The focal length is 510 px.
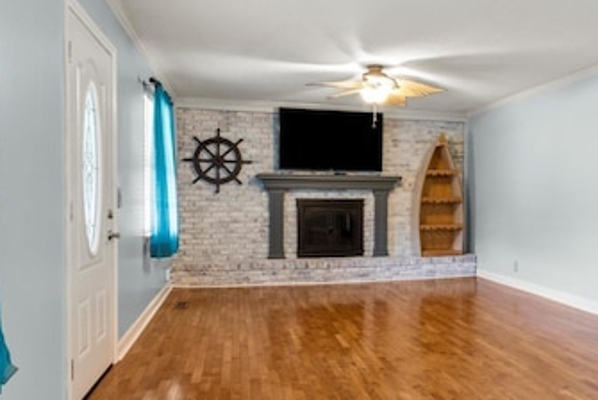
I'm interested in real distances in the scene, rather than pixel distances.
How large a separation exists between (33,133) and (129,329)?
241 cm

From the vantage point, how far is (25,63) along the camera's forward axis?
2.47m

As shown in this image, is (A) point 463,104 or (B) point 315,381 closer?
(B) point 315,381

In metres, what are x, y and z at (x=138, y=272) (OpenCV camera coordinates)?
(-1.38, 0.65, 4.91)

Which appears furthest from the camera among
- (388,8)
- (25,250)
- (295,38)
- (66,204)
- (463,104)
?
(463,104)

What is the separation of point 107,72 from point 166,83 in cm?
275

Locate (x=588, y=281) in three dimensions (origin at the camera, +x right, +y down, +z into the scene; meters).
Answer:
(3.08, 0.86, 4.95)

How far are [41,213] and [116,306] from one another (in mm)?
1554

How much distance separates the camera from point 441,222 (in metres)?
7.81

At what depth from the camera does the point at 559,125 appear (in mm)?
5474

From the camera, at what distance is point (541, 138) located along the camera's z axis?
5830 millimetres

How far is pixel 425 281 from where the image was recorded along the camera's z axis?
741 centimetres

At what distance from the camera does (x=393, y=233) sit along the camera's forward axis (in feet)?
25.6

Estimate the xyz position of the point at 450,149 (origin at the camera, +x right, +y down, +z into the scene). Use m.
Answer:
(2.46, -0.82, 7.88)

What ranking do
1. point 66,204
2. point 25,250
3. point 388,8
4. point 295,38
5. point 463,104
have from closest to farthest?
point 25,250 < point 66,204 < point 388,8 < point 295,38 < point 463,104

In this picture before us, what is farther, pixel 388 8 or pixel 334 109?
pixel 334 109

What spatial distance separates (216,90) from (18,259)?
481 centimetres

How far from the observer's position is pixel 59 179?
2846 millimetres

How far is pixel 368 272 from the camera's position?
7.59 metres

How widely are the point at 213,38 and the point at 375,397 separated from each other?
3.28 meters

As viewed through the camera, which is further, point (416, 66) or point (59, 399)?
point (416, 66)

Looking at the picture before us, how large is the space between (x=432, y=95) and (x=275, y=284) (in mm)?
3424

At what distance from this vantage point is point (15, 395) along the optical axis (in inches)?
90.8
